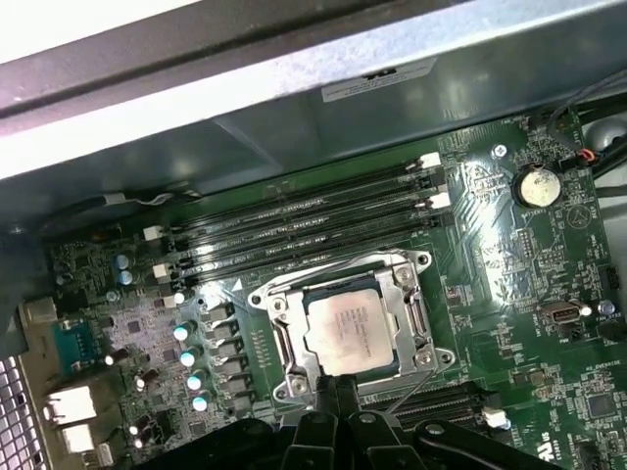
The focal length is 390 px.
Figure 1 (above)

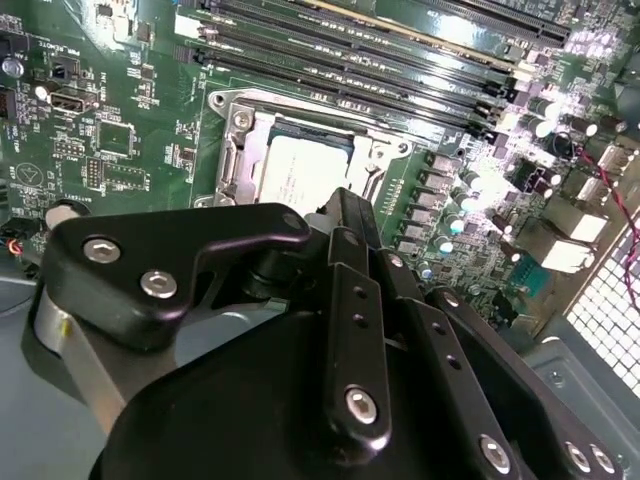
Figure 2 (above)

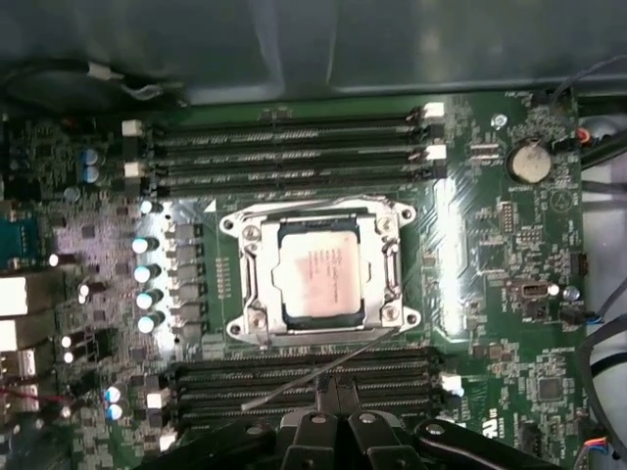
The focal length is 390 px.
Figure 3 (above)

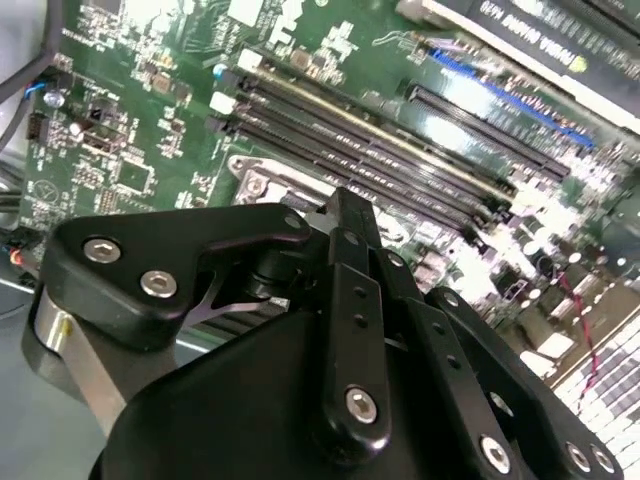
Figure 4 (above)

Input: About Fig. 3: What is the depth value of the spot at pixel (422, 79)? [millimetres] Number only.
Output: 191
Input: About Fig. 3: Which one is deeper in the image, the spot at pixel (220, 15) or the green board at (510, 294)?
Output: green board at (510, 294)
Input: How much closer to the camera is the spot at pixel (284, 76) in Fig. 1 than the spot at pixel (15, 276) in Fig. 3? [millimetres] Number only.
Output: 117
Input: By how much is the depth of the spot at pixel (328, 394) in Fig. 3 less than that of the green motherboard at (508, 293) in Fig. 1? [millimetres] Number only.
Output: 75
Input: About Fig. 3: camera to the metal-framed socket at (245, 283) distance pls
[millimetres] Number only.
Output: 204
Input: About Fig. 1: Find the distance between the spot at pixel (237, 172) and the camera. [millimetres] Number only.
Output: 188
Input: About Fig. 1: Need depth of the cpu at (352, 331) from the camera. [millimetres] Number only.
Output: 209
